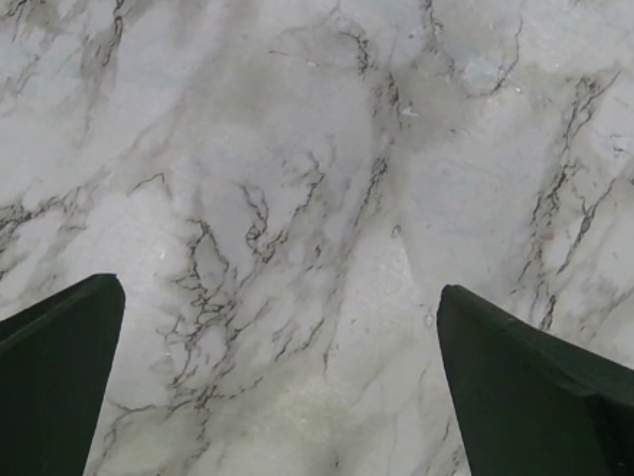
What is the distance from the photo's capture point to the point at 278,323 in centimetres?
25.6

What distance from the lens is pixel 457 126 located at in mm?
245

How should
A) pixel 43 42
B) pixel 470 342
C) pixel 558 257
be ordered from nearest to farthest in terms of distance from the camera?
pixel 470 342
pixel 43 42
pixel 558 257

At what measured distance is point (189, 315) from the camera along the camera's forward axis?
0.253 metres

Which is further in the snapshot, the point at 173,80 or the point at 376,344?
the point at 376,344

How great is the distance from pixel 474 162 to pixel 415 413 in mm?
119

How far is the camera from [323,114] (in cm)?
24.1

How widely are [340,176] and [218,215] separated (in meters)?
0.056

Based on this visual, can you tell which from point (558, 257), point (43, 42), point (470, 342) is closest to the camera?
point (470, 342)

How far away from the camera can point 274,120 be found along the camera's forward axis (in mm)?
240

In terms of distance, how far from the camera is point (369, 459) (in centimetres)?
27.1

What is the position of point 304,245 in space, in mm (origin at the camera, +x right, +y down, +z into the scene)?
(-6, 3, 251)

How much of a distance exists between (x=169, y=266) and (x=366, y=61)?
0.404 ft

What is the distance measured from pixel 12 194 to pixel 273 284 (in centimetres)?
12.1

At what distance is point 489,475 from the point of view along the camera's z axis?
110 millimetres

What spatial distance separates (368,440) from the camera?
0.269m

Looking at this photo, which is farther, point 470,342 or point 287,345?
point 287,345

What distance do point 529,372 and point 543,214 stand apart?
0.588 ft

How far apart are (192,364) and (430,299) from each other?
112 millimetres

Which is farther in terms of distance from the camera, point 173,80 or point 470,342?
point 173,80

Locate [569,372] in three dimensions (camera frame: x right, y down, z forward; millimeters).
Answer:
(38, 20, 87)

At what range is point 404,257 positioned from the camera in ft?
0.834

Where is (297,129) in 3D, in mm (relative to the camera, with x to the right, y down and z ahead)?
(-9, -47, 241)
